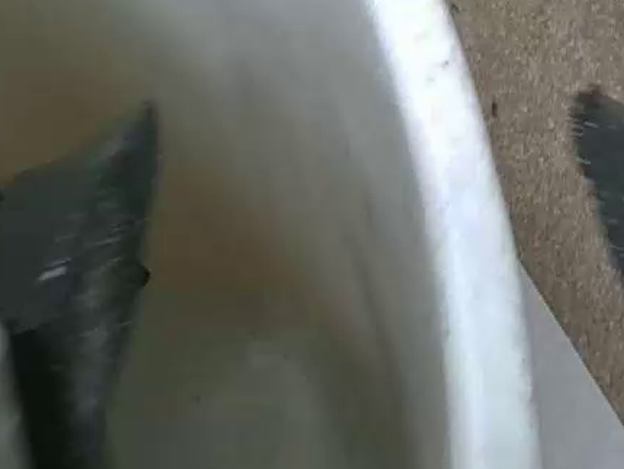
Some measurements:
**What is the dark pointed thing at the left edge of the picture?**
Probably a gripper finger.

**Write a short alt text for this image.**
A blurry close-up looks past dark gripper fingers at a pale, curved-rim container on a brown speckled surface.

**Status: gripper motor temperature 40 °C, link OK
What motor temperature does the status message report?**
The status message reports a gripper motor temperature of 40 °C.

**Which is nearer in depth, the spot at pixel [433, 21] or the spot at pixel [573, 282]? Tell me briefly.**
Looks like the spot at pixel [433, 21].

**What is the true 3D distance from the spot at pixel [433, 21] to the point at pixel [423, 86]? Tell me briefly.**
The distance is about 0.9 cm.

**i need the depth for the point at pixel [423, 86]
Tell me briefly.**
Roughly 11.3 cm from the viewpoint.

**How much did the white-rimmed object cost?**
Can't tell from the photo.

